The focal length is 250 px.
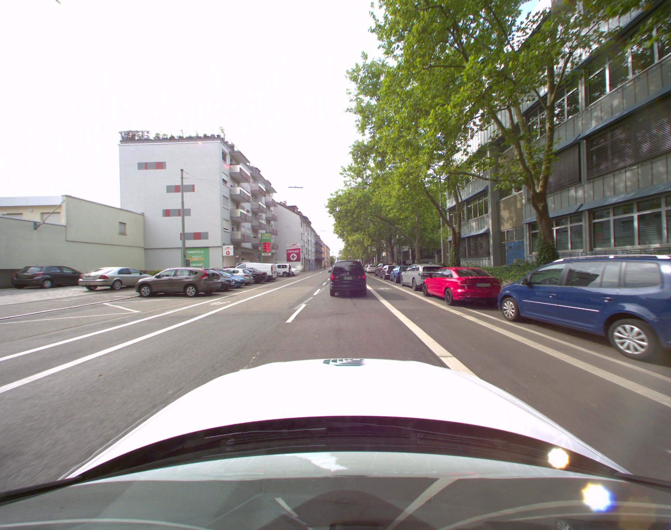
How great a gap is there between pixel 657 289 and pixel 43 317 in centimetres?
1579

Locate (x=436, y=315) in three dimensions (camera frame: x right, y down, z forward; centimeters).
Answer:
(283, 150, 739)

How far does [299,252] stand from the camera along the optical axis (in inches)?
2171

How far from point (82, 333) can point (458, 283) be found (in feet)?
36.7

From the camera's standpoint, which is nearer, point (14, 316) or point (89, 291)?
point (14, 316)

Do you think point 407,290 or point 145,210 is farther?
point 145,210

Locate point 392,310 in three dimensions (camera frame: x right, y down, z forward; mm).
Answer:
(1698, 1516, 8138)

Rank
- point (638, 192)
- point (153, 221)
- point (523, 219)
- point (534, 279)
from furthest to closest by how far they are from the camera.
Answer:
1. point (153, 221)
2. point (523, 219)
3. point (638, 192)
4. point (534, 279)

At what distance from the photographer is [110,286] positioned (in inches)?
623

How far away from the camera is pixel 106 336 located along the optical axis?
5.88 m

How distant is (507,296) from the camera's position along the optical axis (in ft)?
22.9

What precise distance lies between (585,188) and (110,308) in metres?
23.6

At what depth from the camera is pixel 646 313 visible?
380 centimetres

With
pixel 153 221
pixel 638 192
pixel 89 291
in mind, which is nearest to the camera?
pixel 638 192

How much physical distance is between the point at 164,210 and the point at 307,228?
126ft

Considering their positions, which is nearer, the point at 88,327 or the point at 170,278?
the point at 88,327

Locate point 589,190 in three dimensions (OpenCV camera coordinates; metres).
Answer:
(13.18, -3.81, 13.29)

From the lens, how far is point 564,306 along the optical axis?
16.8 ft

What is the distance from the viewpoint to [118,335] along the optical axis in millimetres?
6035

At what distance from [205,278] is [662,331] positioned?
51.8 ft

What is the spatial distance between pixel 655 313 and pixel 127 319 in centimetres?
1222

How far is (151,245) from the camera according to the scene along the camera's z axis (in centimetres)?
2963

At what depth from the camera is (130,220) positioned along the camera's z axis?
27889mm
